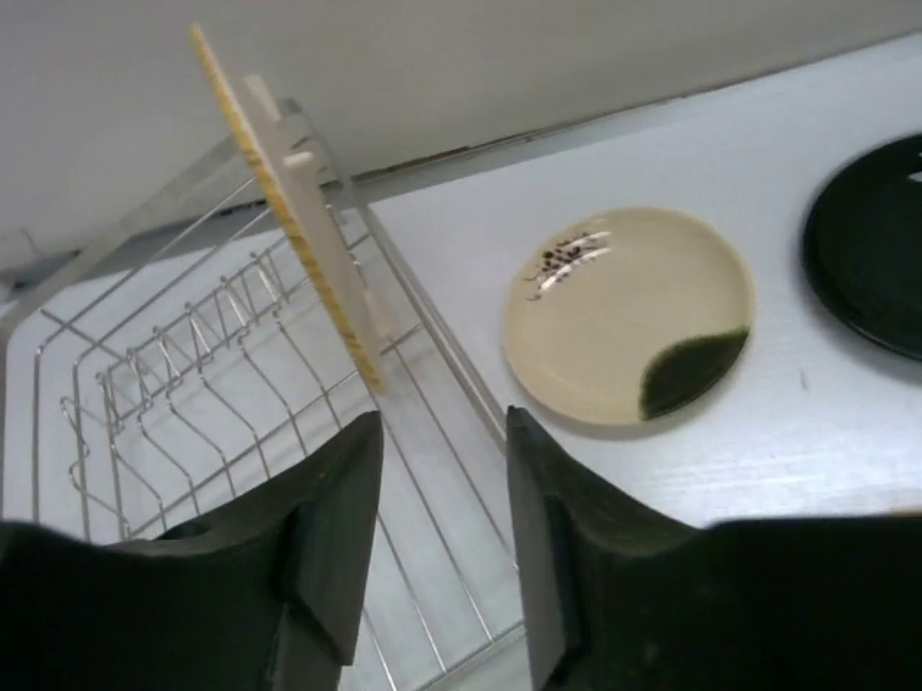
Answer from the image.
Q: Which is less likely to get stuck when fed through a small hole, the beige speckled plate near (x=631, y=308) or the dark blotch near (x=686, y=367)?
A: The dark blotch
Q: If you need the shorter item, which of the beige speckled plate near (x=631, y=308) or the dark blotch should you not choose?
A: The beige speckled plate
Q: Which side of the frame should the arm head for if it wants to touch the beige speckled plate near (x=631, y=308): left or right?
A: Right
